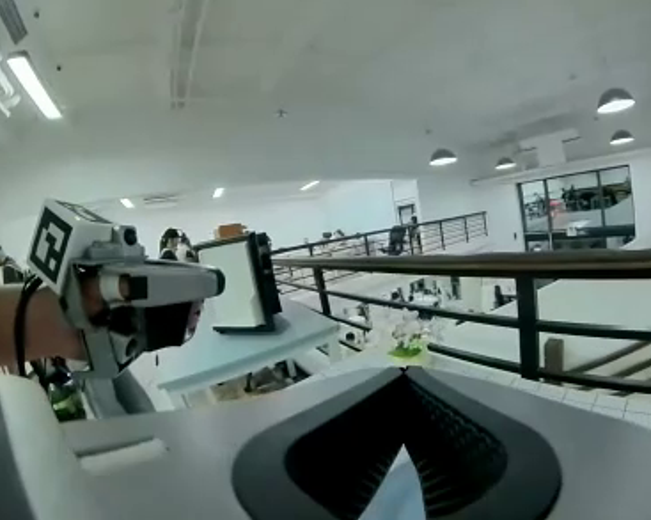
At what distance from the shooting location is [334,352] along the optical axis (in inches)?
50.23

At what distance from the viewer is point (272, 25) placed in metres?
2.434

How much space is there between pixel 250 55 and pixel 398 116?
2.785 m

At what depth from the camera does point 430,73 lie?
10.429ft

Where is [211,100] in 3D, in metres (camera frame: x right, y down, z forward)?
(-1.772, -2.235, 3.594)

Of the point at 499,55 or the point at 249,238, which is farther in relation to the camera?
the point at 499,55

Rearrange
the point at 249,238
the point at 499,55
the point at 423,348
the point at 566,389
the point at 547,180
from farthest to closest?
the point at 547,180
the point at 499,55
the point at 249,238
the point at 423,348
the point at 566,389

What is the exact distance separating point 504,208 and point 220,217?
740.9 cm

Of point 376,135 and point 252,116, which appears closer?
point 252,116

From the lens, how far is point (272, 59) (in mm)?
2992

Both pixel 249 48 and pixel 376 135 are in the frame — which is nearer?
pixel 249 48

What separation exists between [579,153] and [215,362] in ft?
25.726

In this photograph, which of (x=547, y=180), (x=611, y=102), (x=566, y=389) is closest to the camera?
(x=566, y=389)

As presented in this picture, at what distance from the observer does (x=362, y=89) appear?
3659 mm

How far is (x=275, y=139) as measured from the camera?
14.010ft

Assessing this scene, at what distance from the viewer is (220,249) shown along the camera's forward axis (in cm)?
131.7

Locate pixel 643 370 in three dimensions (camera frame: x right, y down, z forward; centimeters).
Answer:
(220.1, 92.0, 100.0)

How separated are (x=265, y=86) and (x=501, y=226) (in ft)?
21.269

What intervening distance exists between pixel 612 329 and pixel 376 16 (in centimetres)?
344.9

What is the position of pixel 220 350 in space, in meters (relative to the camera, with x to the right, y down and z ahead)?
(-0.479, 0.402, 1.218)

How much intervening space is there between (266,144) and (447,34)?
124.38 inches

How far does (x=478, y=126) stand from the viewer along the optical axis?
15.044ft

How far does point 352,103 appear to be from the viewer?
13.370 ft
